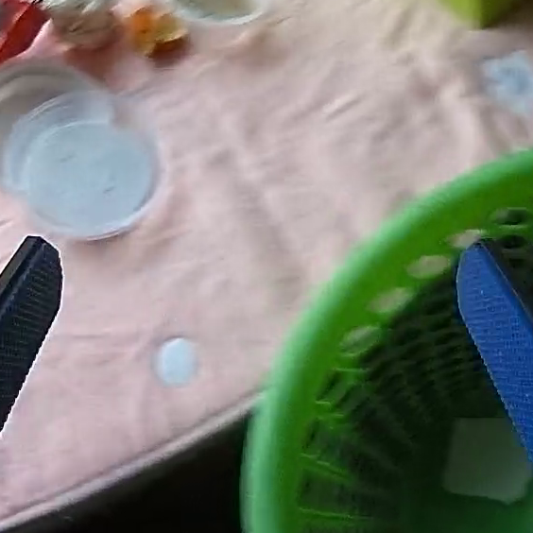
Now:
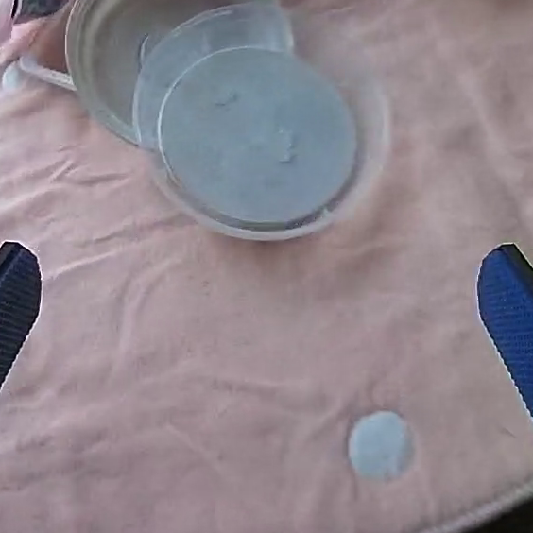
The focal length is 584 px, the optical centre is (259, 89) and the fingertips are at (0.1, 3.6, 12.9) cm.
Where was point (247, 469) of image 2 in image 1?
[94, 390]
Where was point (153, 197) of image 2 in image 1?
[30, 228]
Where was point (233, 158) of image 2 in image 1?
[73, 191]
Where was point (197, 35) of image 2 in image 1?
[44, 118]
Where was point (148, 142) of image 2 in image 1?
[19, 188]
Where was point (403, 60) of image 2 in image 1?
[184, 116]
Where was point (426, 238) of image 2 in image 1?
[197, 224]
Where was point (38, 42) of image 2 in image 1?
out of view
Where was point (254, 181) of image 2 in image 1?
[87, 204]
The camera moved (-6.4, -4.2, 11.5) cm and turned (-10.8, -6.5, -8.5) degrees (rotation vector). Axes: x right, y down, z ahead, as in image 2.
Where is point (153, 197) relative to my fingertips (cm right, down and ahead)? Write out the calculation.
Match in image 1: (30, 228)
Lens distortion: too large to triangulate
Depth ≈ 23.6 cm
Right of the camera = (x − centre x) × depth ÷ focal length = (153 − 259) × 23.6 ÷ 584 = -4.3 cm
Down from the camera = (y − centre y) × depth ÷ focal length = (197 − 89) × 23.6 ÷ 584 = 4.4 cm
Offset = (right, down, depth) − fingertips = (-4.3, 4.4, 23.6) − (0.1, 3.6, 12.9) = (-4.4, 0.8, 10.7) cm
If I closed now, would that point be between the fingertips? no
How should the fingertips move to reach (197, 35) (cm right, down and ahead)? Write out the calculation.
Match in image 1: (44, 118)
Lens distortion: too large to triangulate
Depth ≈ 25.0 cm
Right of the camera = (x − centre x) × depth ÷ focal length = (197 − 259) × 25.0 ÷ 584 = -2.7 cm
Down from the camera = (y − centre y) × depth ÷ focal length = (35 − 89) × 25.0 ÷ 584 = -2.3 cm
Offset = (right, down, depth) − fingertips = (-2.7, -2.3, 25.0) − (0.1, 3.6, 12.9) = (-2.8, -5.9, 12.1) cm
If I closed now, would that point be between the fingertips? no
